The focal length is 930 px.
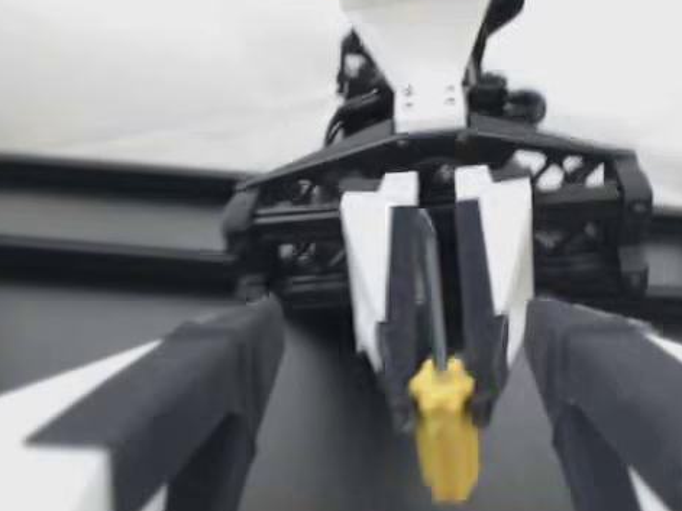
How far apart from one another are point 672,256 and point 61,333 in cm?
48.7

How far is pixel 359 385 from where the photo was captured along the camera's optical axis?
578mm

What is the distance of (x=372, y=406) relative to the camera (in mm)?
560

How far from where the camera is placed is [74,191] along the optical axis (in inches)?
32.70

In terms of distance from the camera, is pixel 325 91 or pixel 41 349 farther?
pixel 325 91

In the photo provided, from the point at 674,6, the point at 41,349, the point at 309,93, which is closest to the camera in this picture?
the point at 41,349

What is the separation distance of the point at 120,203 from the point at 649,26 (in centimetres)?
48.3

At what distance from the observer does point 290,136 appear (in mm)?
953

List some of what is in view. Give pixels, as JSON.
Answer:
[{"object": "screwdriver", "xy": [443, 437]}]

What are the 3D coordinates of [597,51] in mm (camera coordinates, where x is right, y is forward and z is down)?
(230, 818, -184)

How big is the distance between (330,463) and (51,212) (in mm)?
394

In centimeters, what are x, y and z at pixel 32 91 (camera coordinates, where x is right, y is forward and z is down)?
(-28.8, 89.2, -15.3)

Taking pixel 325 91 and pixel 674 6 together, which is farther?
pixel 325 91

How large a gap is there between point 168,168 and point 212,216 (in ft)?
0.270

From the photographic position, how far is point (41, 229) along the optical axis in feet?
2.486

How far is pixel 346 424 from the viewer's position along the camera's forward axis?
0.542 meters

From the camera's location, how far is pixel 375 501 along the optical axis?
0.483 metres

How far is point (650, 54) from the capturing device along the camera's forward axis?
0.802 m
